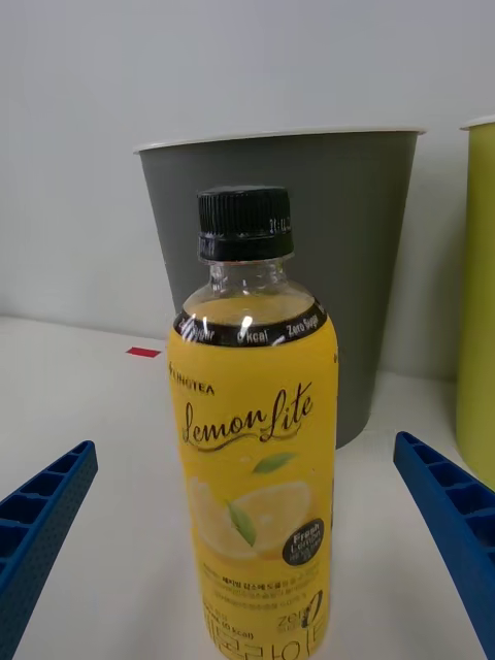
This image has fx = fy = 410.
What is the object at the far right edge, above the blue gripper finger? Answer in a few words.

A yellow-green bin

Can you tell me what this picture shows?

A yellow Lemon Lite drink bottle with a black cap stands on a white surface between two blue gripper fingers, with a gray bin and a yellow-green bin behind it.

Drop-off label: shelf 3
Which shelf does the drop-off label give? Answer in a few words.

Shelf 3

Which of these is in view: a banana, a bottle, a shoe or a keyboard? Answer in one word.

Bottle

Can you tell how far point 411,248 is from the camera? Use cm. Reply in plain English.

Point 411,248 is at a depth of 37.7 centimeters.

